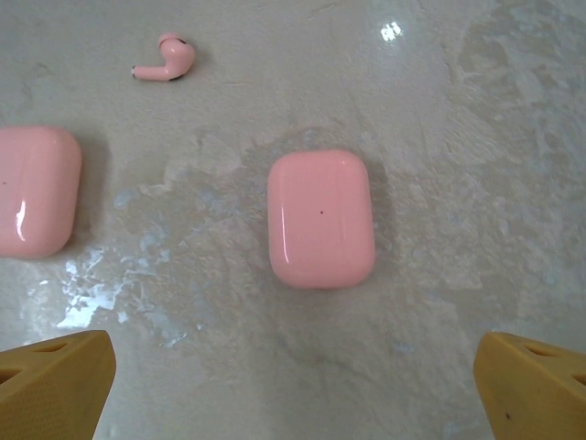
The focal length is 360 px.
If the gripper's shell got scuffed by the pink earbud at [178, 54], which side, left or right in the camera's view, would the scuff most likely be on?
Answer: left
Panning which way, left or right, would be a mistake if you want the pink earbud at [178, 54] centred in the shot?
Answer: right
